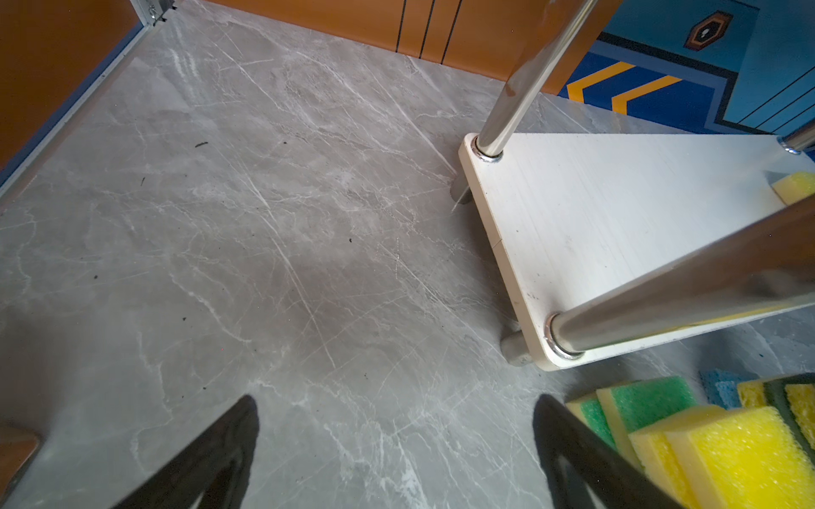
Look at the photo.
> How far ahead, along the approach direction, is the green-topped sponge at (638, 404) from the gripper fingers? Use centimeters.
To be level with the green-topped sponge at (638, 404), the gripper must still advance 7.6 centimeters.
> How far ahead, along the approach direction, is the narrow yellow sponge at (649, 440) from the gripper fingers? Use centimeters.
To be level with the narrow yellow sponge at (649, 440), the gripper must still advance 4.9 centimeters.
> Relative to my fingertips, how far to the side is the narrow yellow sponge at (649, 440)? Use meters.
The side offset from the fingertips to the narrow yellow sponge at (649, 440) works out to 0.164 meters to the right.
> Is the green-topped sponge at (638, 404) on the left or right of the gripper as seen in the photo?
In the photo, the green-topped sponge at (638, 404) is found to the right of the gripper.
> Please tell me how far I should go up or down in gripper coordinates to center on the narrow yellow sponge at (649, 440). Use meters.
The up/down offset of the narrow yellow sponge at (649, 440) from the tool axis, in the tool frame, is 0.097 meters down.
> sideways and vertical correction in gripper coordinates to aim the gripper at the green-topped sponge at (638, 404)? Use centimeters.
Aligning the claw with the green-topped sponge at (638, 404) in the gripper's own frame takes 17.9 centimeters to the right and 10.1 centimeters down.
